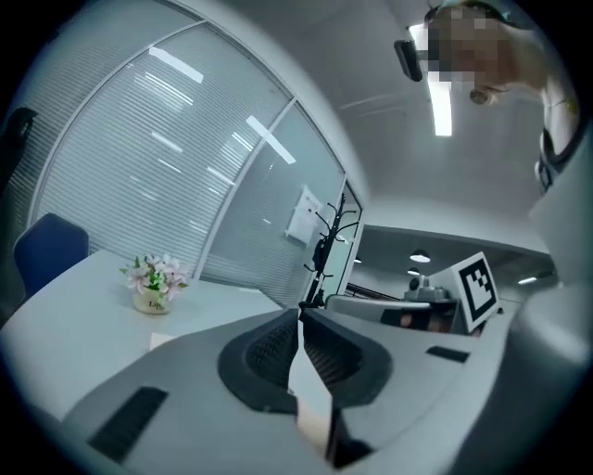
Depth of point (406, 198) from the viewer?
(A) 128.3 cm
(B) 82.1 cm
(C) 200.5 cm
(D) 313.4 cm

C

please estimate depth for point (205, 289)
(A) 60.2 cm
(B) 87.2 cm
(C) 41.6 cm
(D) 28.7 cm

A

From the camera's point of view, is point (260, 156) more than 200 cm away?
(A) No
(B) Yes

A

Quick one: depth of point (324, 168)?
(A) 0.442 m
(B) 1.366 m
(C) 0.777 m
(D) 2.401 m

B

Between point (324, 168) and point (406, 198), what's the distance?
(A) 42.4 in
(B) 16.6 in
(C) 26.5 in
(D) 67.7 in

D

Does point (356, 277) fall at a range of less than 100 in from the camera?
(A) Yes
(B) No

B

